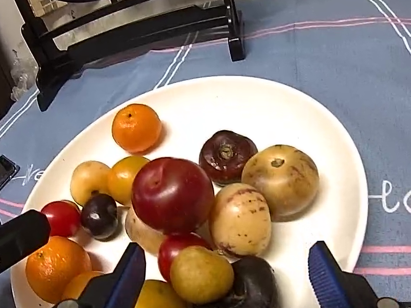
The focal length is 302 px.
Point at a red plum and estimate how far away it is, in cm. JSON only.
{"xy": [172, 194], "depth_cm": 13.4}
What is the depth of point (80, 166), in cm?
21.3
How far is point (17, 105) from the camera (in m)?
0.462
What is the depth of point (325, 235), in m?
0.160
